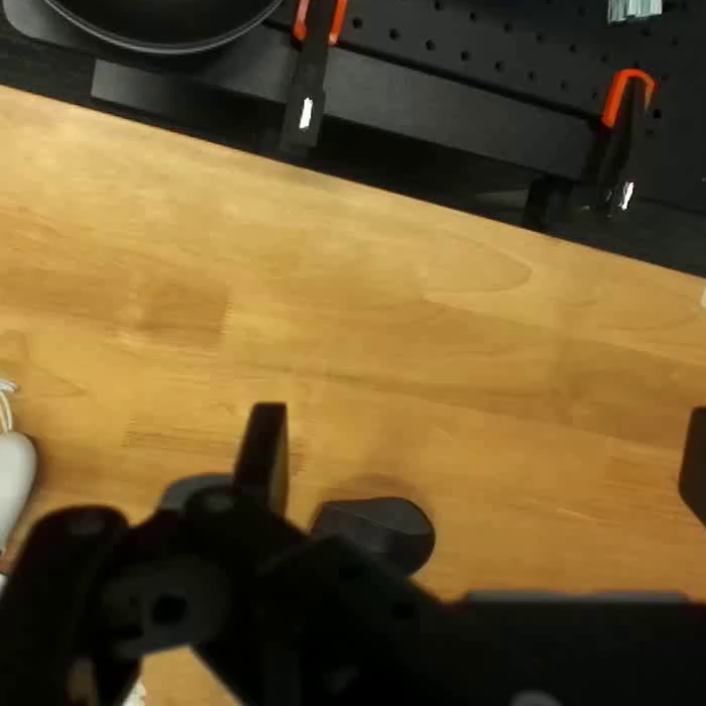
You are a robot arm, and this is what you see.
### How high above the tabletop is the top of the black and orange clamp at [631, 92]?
7.0 centimeters

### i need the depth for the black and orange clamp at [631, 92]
50.9 centimeters

